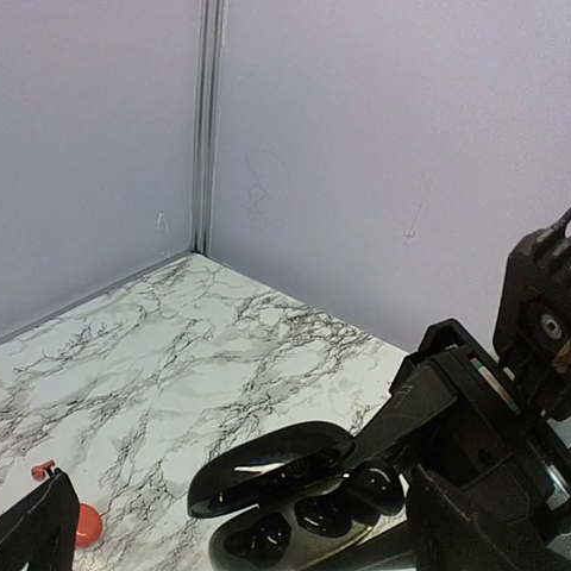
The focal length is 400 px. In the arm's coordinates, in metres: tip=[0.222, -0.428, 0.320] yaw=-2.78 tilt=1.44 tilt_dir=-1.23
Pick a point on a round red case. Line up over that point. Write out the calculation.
Round red case: at (88, 524)
Spot straight below the gripper: (236, 529)
Error right in the image ≈ -0.128 m
Error up in the image ≈ 0.116 m
Image right, in the arm's axes = (cos(yaw), sin(yaw)) = (cos(-2.78), sin(-2.78)) = (-0.935, -0.354)
Image up, in the arm's axes = (-sin(yaw), cos(yaw)) = (0.354, -0.935)
Move = error right * image right + error up * image up = -0.128 * (-0.935, -0.354) + 0.116 * (0.354, -0.935) = (0.161, -0.063) m
Goal = tip + move = (0.222, -0.428) + (0.161, -0.063) = (0.383, -0.491) m
Distance to move = sqrt(0.161^2 + (-0.063)^2) = 0.173 m
Lined up before the move (within 0.02 m)? 0.173 >= 0.02, so no
